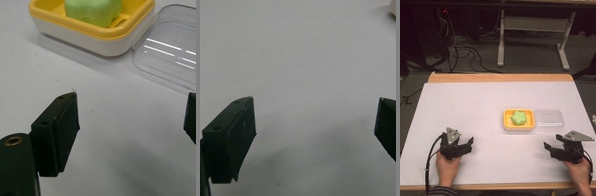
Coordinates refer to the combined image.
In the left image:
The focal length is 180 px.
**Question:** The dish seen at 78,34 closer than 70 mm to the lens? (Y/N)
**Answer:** N.

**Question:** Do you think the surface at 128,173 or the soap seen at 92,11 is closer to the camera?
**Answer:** surface at 128,173

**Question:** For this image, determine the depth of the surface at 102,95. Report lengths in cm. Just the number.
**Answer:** 16.3

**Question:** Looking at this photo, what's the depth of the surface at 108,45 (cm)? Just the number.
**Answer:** 16.8

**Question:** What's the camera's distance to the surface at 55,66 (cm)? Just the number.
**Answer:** 19.5

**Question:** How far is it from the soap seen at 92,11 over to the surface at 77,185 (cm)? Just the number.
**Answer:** 15.8

